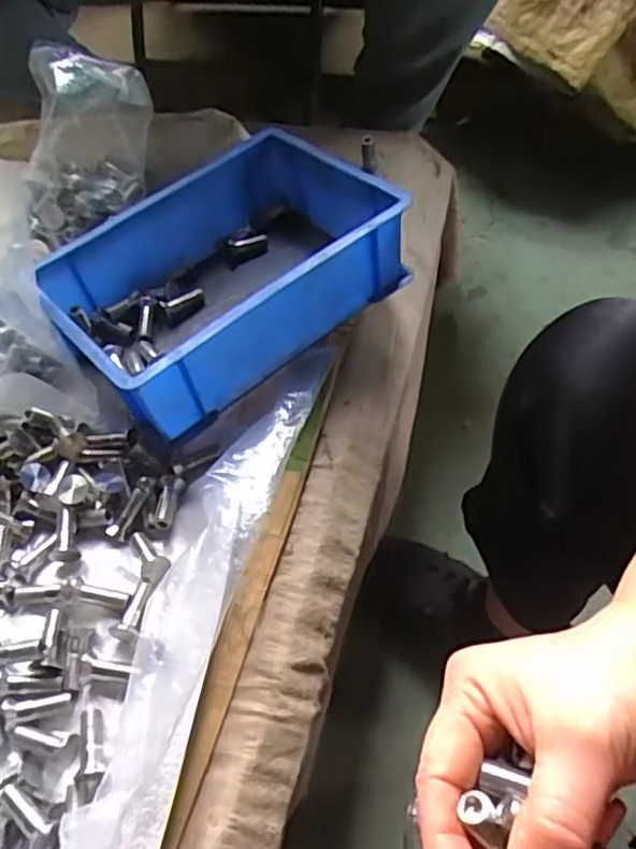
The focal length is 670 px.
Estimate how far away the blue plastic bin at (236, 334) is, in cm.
50.0
